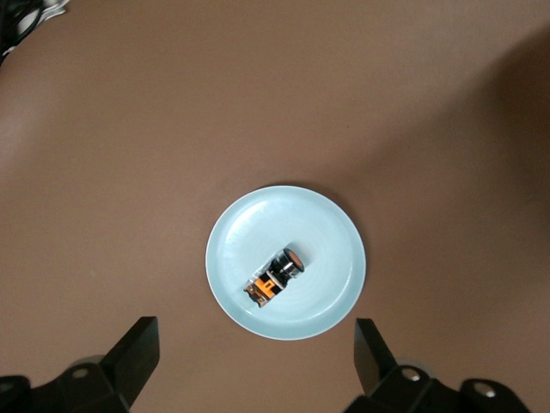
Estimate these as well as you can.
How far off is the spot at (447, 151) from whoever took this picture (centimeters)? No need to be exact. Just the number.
36
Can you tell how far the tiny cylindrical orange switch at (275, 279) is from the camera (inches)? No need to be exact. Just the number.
14
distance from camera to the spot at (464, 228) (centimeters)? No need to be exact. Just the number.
37
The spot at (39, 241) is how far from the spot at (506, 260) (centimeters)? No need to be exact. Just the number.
57
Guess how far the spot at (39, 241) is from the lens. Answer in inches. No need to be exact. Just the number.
17
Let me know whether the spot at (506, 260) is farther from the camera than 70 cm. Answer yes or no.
no
